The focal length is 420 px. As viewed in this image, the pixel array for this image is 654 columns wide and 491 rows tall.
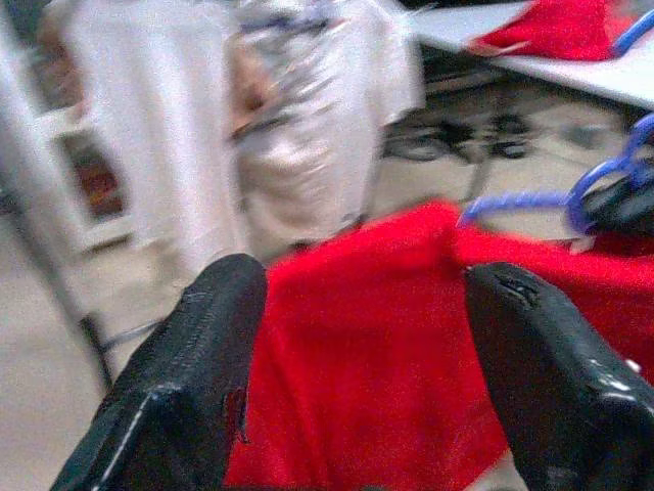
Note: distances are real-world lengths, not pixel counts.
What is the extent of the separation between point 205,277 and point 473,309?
6.0 centimetres

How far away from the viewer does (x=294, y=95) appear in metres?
0.795

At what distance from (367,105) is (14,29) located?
81.9 cm

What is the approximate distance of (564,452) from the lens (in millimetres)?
64

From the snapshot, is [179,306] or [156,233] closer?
[179,306]

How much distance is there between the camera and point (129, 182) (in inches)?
33.73

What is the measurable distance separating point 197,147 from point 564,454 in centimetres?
79.7

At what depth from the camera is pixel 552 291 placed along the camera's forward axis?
0.256 feet

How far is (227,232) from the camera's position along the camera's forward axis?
0.894 metres

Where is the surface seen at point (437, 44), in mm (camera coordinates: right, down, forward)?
(224, -427, 864)

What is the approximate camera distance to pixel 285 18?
30.11 inches

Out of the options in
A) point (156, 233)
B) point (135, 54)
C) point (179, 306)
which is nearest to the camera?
point (179, 306)

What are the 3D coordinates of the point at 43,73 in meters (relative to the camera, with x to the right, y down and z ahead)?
(-0.701, -0.427, 1.003)

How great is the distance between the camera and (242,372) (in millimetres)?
82

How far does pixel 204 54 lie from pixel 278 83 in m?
0.149

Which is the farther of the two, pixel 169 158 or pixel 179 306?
pixel 169 158

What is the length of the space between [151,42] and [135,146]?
0.206 meters

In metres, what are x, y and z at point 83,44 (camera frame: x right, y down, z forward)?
(-0.428, -0.352, 0.711)

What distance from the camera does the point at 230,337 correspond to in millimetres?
72

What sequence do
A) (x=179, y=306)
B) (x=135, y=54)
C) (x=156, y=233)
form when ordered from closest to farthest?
(x=179, y=306) → (x=135, y=54) → (x=156, y=233)

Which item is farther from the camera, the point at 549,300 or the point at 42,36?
the point at 42,36

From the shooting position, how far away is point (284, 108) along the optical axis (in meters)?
0.812

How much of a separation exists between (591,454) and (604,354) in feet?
0.048
